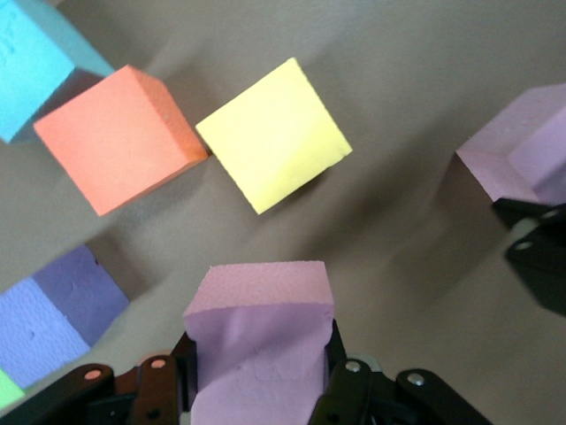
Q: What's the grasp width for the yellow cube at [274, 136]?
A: 0.062 metres
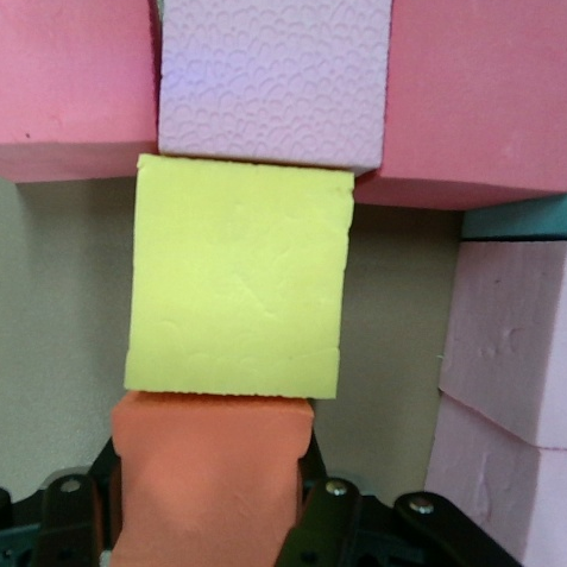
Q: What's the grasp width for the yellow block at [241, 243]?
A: 0.057 metres
